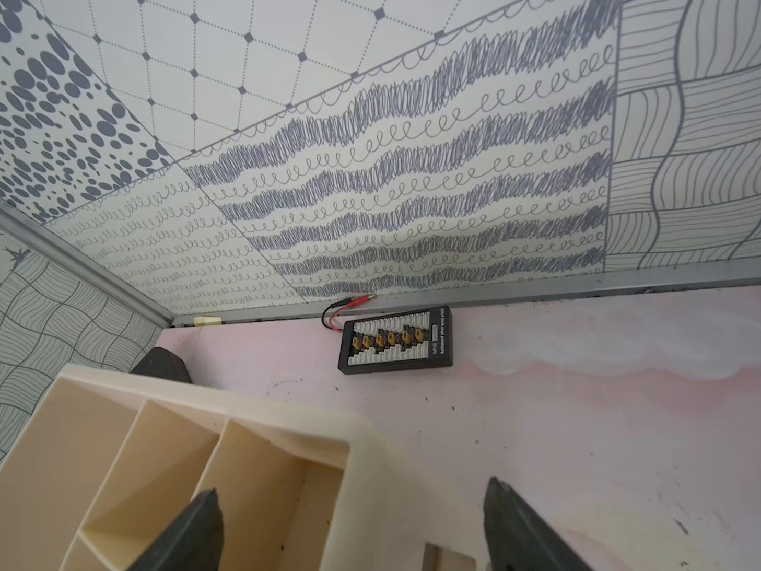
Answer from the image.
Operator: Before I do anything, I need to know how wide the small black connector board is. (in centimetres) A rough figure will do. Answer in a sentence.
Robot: A grasp on the small black connector board requires a jaw opening of about 7 centimetres.
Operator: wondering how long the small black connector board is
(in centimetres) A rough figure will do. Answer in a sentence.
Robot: The object referred to as the small black connector board is roughly 14 centimetres long.
